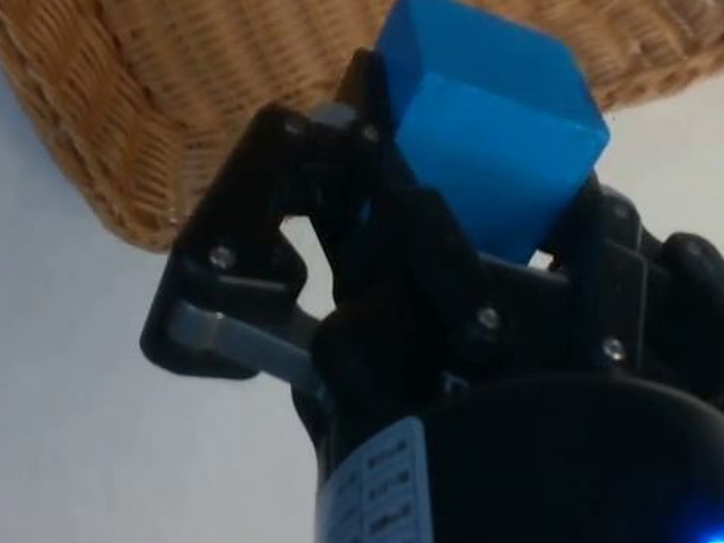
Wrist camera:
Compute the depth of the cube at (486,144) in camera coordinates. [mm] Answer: roughly 197mm
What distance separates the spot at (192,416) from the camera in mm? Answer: roughly 528mm
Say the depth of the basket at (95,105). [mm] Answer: roughly 384mm
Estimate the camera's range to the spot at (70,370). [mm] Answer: roughly 501mm
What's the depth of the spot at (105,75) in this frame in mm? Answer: roughly 393mm
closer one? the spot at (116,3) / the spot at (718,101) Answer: the spot at (116,3)
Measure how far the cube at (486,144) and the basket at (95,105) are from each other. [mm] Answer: roughly 235mm
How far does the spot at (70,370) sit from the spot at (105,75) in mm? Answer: roughly 180mm
